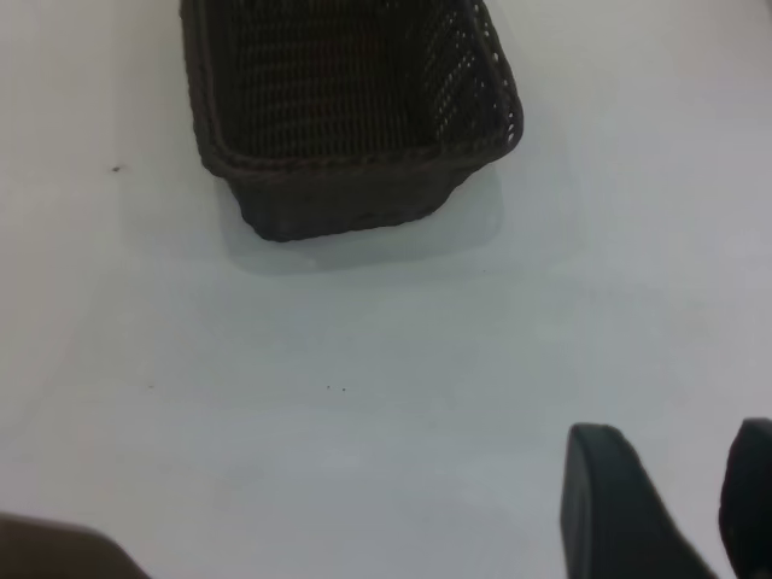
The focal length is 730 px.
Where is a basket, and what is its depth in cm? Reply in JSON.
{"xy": [349, 113], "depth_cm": 55.7}
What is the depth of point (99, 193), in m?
0.52
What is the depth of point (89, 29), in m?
0.59
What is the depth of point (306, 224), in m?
0.48
